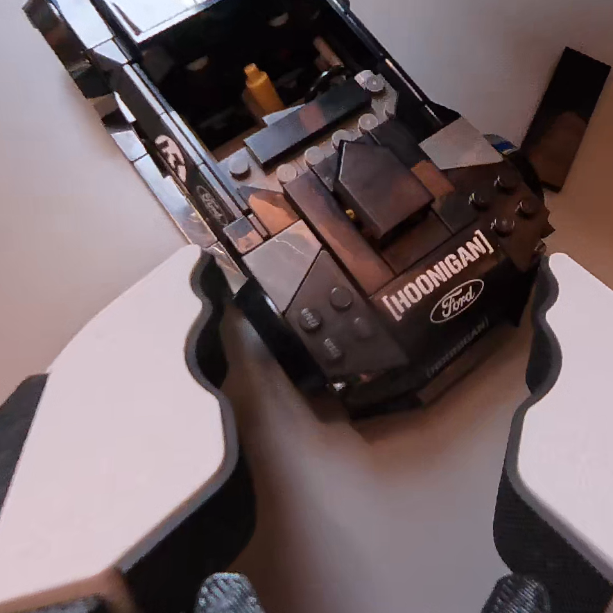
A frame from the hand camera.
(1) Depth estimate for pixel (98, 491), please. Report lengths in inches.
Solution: It's about 2.9 inches away.
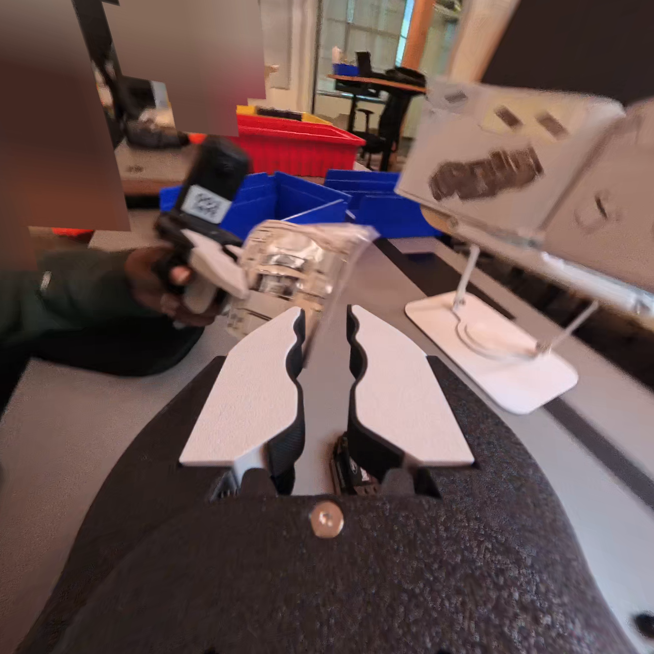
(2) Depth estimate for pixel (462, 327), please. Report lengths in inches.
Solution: It's about 17.2 inches away.
